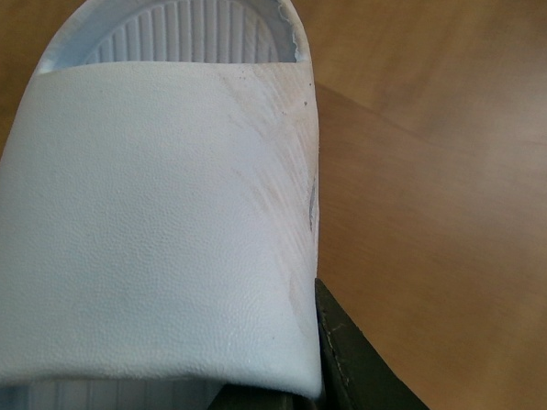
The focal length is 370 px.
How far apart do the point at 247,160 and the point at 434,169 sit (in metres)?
0.19

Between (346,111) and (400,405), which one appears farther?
(346,111)

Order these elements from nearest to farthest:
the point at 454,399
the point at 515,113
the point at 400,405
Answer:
the point at 400,405
the point at 454,399
the point at 515,113

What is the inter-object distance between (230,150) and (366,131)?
0.17 metres

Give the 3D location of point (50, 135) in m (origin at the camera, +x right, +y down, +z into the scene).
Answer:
(-0.047, -0.015, 0.076)

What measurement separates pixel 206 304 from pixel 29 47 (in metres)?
0.23

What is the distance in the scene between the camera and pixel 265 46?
0.10 meters

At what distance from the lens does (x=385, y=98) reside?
0.24 metres

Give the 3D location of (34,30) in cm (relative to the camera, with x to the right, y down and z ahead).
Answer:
(-14.4, -10.5, 21.9)

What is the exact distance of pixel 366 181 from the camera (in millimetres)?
223

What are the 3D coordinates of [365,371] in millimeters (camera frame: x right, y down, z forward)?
(16, 30, 64)

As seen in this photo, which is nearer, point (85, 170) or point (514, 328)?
point (85, 170)

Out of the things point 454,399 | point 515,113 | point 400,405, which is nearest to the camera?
point 400,405

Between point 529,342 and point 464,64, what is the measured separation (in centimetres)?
18.2

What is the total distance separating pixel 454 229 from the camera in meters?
0.22

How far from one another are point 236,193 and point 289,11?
0.06 m

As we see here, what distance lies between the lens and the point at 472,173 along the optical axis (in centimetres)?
23.2

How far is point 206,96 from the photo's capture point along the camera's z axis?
77 mm

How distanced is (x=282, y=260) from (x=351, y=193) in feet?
0.51

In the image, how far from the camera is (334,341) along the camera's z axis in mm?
69

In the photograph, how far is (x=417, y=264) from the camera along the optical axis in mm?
215

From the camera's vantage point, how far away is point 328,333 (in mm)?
71
